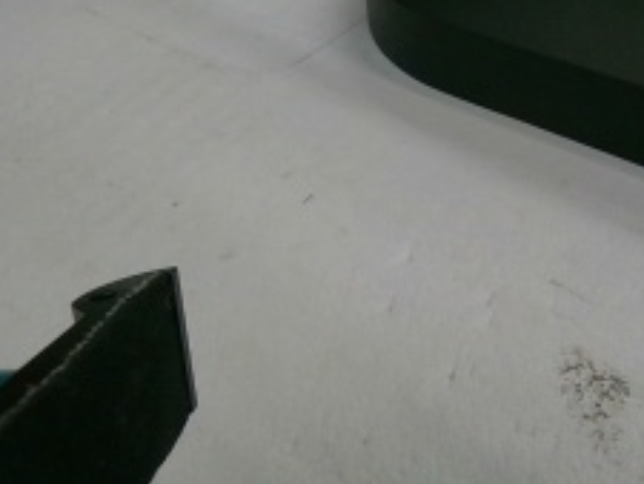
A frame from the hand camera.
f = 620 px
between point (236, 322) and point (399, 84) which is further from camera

Point (399, 84).

